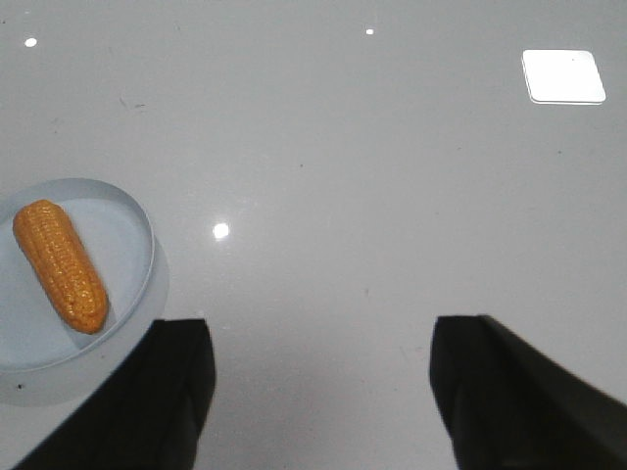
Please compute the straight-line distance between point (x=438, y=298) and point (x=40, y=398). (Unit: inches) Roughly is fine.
around 13 inches
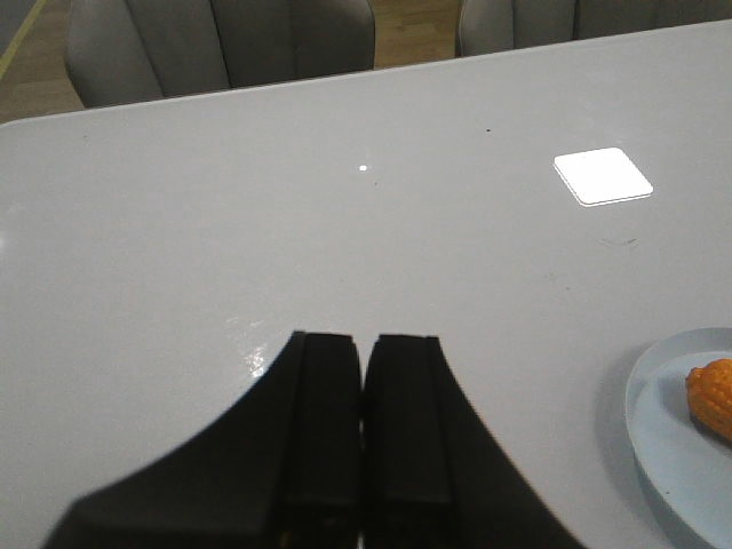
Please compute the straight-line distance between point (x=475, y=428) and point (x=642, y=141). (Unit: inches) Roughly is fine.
around 26 inches
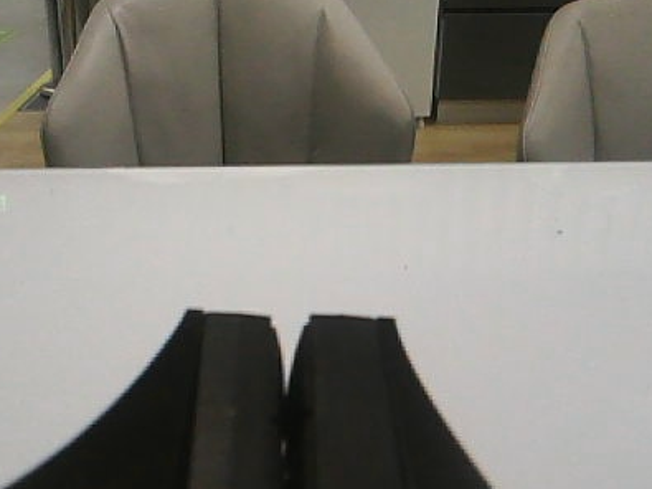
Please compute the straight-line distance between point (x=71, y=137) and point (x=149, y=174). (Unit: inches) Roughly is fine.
around 8 inches
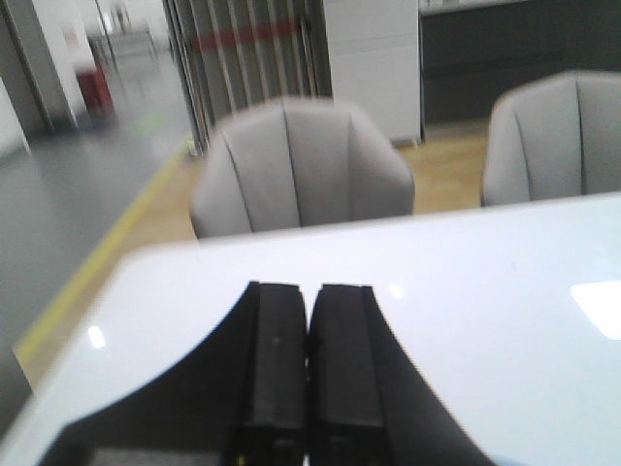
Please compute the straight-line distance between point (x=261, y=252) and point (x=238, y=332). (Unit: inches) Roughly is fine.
around 29 inches
